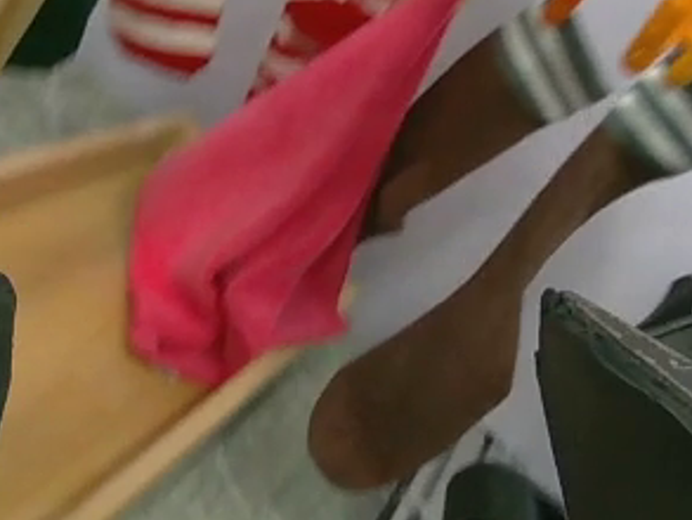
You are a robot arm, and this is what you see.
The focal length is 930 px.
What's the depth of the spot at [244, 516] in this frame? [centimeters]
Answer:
Roughly 63.0 centimetres
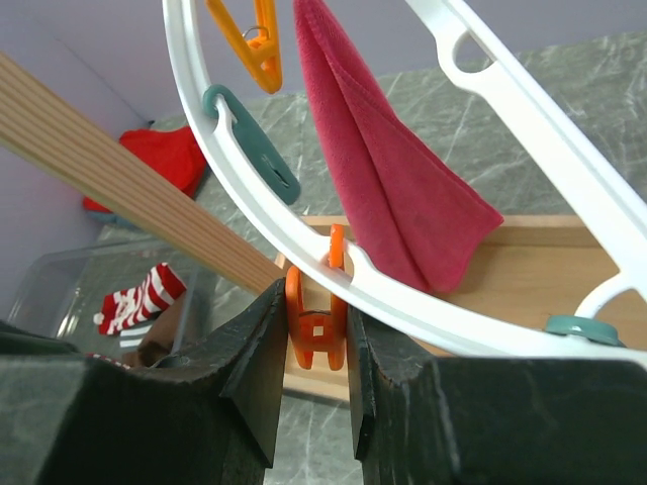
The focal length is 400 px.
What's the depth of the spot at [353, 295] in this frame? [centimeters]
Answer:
Roughly 10.5 centimetres
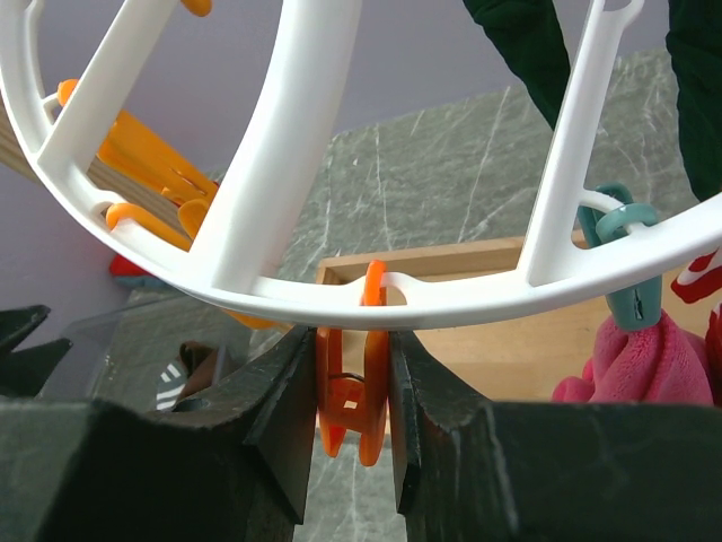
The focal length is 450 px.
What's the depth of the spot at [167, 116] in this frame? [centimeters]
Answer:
Roughly 91.0 centimetres
